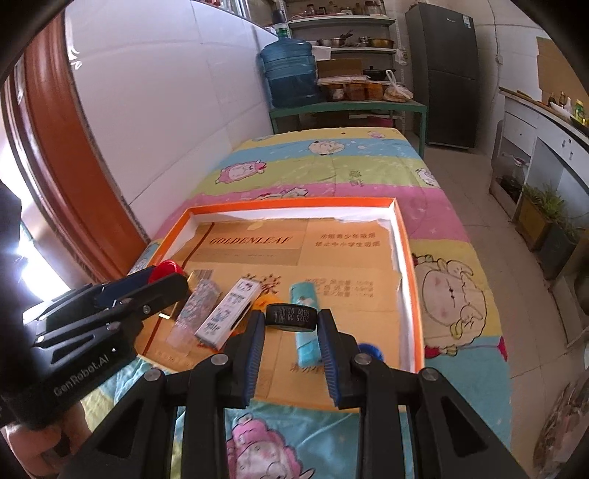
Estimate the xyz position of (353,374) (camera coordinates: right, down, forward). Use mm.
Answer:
(23, 43, 73)

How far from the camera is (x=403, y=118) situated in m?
1.66

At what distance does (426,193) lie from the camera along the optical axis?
0.990 ft

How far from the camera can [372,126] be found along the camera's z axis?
4.597 feet

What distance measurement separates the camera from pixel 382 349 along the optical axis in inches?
6.50

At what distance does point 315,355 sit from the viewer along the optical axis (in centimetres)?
14.6

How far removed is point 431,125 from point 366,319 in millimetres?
2175

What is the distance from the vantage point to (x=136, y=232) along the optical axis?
12.79 inches

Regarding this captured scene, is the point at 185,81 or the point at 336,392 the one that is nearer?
the point at 336,392

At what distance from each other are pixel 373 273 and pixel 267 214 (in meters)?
0.16

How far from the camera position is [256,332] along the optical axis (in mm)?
98

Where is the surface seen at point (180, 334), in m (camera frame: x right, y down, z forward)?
(-0.105, 0.072, 0.186)

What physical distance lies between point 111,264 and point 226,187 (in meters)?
0.26

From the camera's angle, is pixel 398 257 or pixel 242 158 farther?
pixel 242 158

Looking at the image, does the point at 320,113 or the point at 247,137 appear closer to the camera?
the point at 247,137

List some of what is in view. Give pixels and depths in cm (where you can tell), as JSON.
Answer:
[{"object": "cartoon-sheep cloth", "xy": [331, 161], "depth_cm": 41.8}, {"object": "teal lighter", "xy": [308, 349], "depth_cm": 15.0}, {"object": "white printed box", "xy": [230, 312], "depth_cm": 18.9}, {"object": "glittery box", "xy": [196, 300], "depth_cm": 20.8}, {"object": "blue cap", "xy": [370, 348]}]

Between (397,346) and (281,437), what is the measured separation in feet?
0.39

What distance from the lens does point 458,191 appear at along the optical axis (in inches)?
44.41
